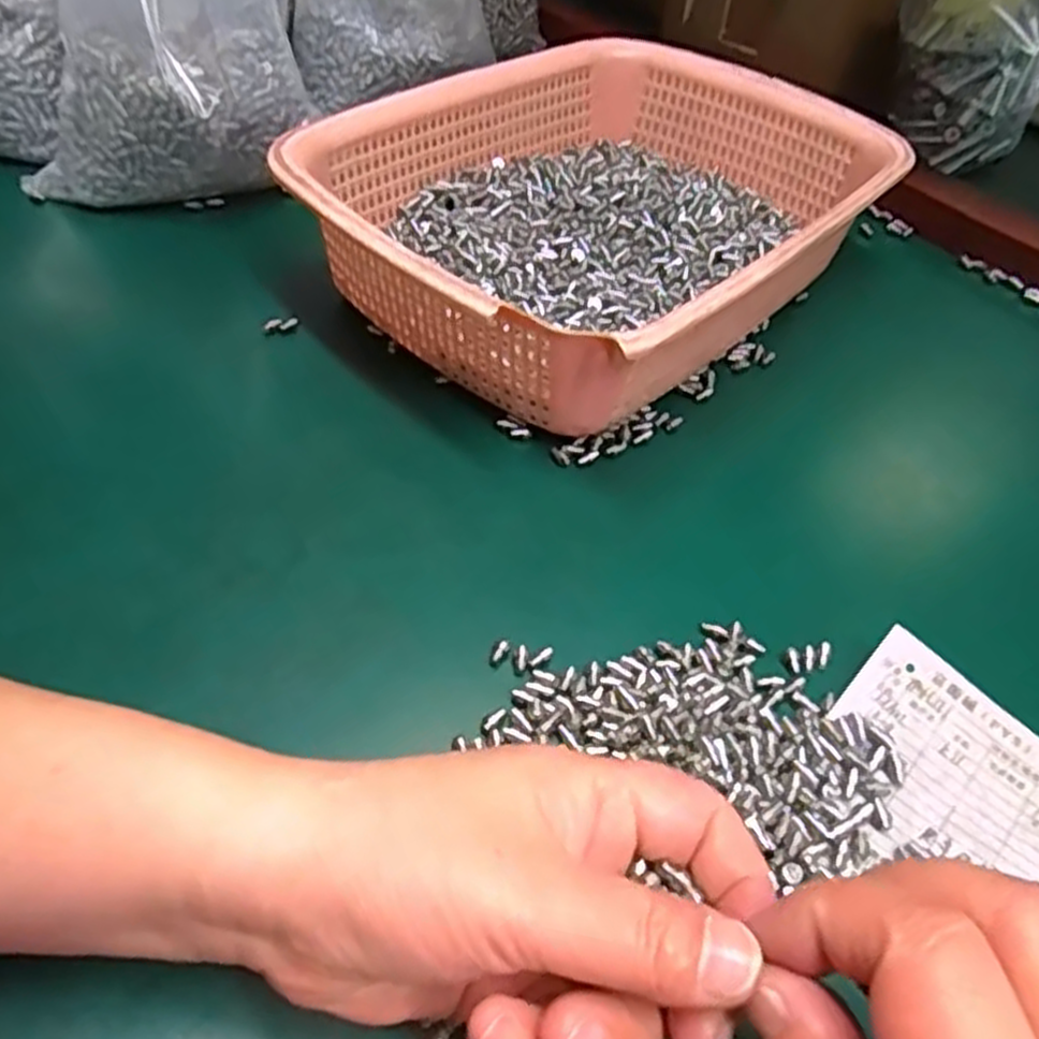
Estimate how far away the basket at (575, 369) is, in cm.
44.5
